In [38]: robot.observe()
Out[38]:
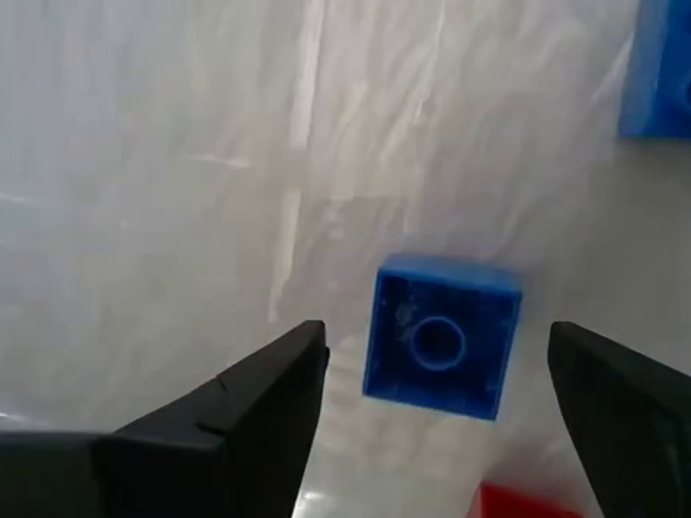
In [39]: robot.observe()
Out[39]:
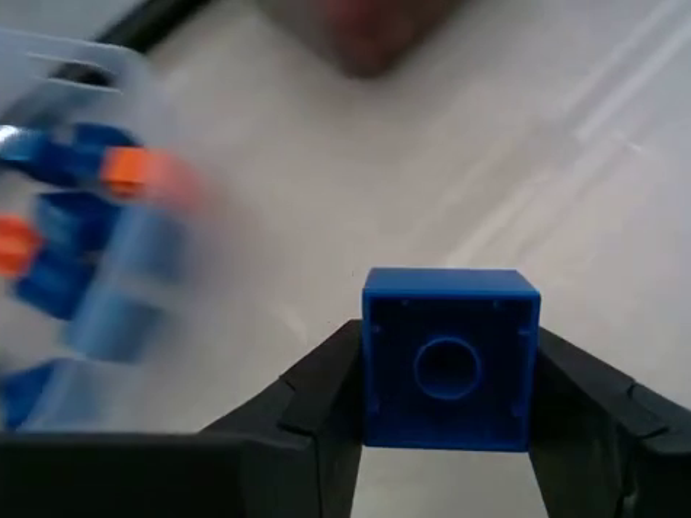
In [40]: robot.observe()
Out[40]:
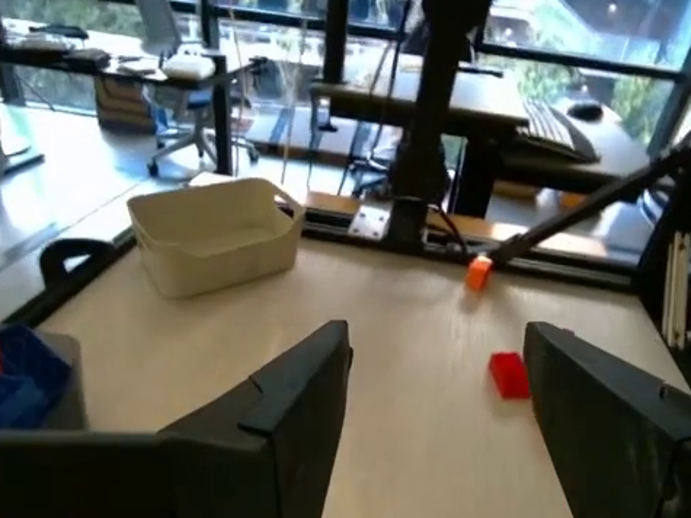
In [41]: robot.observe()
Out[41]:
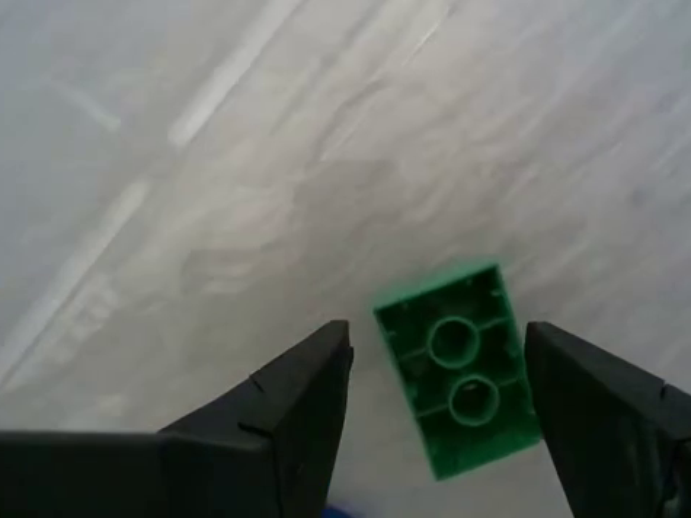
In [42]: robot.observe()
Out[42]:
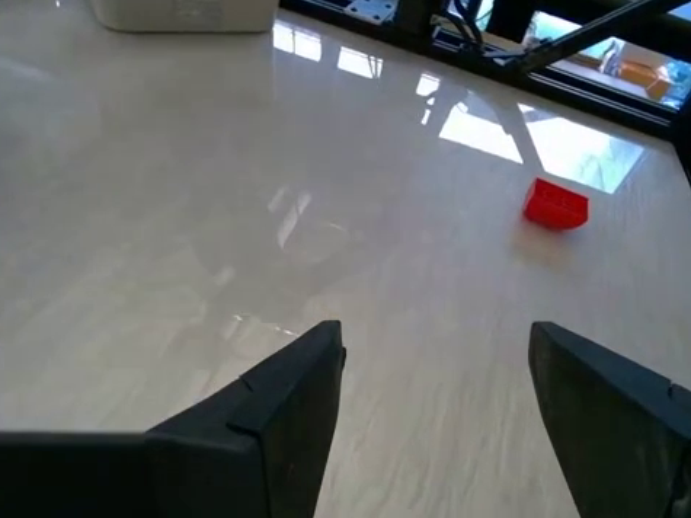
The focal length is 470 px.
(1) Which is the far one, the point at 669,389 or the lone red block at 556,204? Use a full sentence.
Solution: Comparing the lone red block at 556,204 and the point at 669,389, the more distant object is the lone red block at 556,204.
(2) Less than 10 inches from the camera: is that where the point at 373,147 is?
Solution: no
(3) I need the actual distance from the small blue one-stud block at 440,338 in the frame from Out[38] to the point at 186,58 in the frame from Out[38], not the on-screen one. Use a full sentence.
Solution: Measured in 3D, the distance from the small blue one-stud block at 440,338 in the frame from Out[38] to the point at 186,58 in the frame from Out[38] is 3.8 inches.
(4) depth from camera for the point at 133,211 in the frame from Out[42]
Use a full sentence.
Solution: The camera sees the point at 133,211 in the frame from Out[42] at a depth of 12.2 inches.
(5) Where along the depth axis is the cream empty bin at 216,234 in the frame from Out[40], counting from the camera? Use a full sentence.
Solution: The cream empty bin at 216,234 in the frame from Out[40] is at a depth of 27.0 inches.
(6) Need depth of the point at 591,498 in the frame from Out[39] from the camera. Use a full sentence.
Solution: The point at 591,498 in the frame from Out[39] lies at roughly 2.5 inches from the camera.
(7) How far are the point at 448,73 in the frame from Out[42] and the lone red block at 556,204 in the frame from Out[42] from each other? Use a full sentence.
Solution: The point at 448,73 in the frame from Out[42] and the lone red block at 556,204 in the frame from Out[42] are 10.4 inches apart.
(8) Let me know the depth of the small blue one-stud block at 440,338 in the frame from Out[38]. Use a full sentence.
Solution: The small blue one-stud block at 440,338 in the frame from Out[38] has a depth from the camera of 4.2 inches.
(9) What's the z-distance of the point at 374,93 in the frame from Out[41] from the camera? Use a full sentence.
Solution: Along the camera's viewing axis, the point at 374,93 in the frame from Out[41] is 4.9 inches out.
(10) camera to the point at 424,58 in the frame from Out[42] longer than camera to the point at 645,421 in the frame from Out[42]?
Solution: yes
